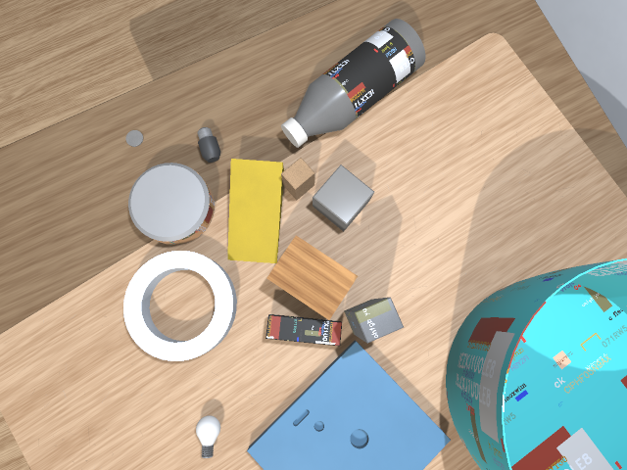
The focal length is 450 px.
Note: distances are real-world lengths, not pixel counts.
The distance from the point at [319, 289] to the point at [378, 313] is 79mm.
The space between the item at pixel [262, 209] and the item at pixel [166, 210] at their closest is 19mm.
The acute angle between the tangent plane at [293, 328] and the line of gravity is 90 degrees.
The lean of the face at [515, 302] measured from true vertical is 1 degree.
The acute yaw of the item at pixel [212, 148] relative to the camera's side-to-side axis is 71 degrees.
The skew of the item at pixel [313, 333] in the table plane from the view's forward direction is 87 degrees.
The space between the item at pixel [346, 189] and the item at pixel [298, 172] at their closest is 14mm.
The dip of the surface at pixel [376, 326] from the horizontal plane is 0 degrees.
